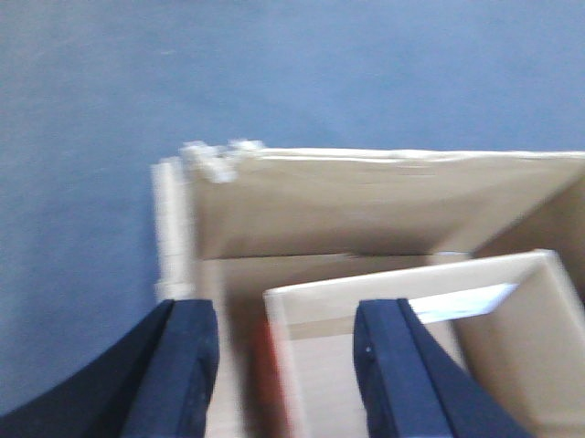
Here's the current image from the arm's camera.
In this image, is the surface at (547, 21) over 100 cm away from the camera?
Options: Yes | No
No
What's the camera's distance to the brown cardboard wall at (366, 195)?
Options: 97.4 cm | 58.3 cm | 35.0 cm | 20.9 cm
35.0 cm
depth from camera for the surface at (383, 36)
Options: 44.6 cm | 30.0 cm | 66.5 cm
66.5 cm
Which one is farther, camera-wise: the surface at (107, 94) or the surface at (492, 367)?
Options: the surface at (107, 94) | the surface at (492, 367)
the surface at (107, 94)
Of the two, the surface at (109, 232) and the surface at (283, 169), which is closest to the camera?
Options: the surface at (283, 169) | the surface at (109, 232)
the surface at (283, 169)
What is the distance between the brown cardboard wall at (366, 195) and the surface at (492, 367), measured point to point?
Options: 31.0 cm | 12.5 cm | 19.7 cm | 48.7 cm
19.7 cm
